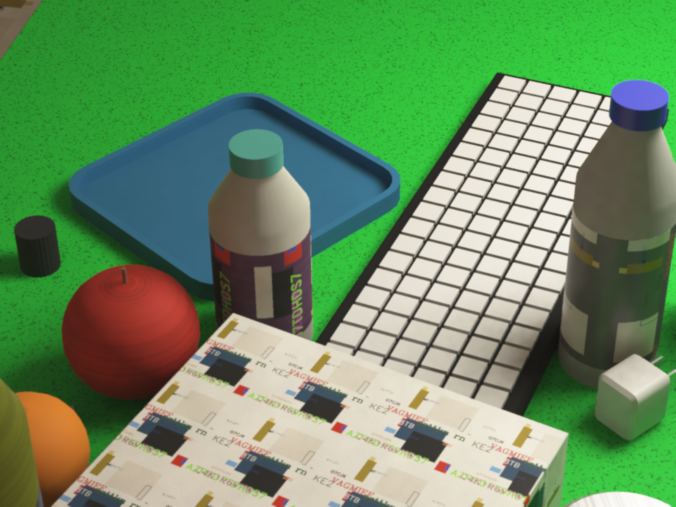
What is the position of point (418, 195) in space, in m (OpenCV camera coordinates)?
(0.053, -0.038, 1.042)

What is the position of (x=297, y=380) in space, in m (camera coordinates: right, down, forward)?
(-0.022, 0.068, 0.836)

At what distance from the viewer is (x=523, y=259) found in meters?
0.981

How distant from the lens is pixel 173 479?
30.68 inches

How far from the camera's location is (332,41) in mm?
1229

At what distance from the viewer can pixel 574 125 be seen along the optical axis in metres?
1.101

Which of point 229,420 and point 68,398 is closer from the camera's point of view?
point 229,420

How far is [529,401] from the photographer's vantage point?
2.944 feet

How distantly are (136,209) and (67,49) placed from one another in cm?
22.9

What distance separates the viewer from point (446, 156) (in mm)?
1077

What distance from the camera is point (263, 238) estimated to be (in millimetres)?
874

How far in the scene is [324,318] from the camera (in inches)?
37.96

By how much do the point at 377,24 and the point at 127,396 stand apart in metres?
0.474

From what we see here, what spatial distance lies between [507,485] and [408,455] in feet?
0.173

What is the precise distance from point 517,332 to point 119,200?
298mm

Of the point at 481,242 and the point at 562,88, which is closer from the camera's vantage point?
the point at 481,242

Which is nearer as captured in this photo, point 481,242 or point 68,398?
point 68,398
